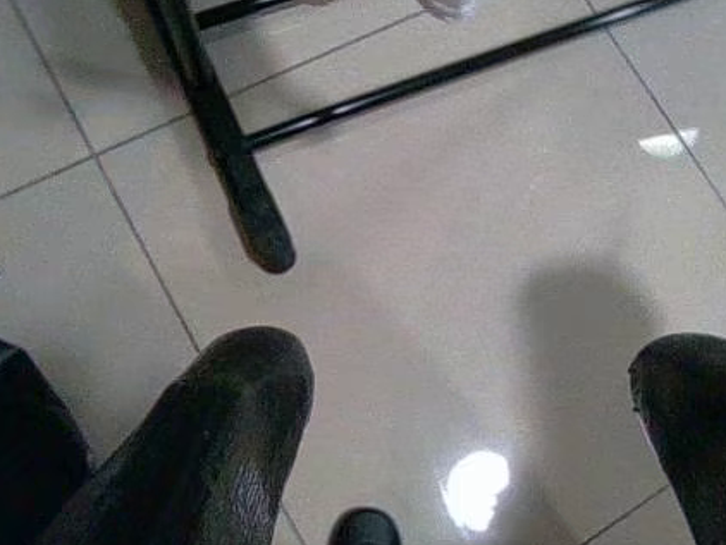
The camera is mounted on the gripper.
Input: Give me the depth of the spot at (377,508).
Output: 64.4 cm.
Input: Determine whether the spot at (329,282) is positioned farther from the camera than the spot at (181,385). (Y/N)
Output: Y.
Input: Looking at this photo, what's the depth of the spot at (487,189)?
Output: 70.1 cm.
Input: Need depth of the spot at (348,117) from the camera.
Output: 70.7 cm.
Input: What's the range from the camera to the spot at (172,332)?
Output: 66.7 cm.
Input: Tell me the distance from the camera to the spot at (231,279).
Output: 67.7 cm.
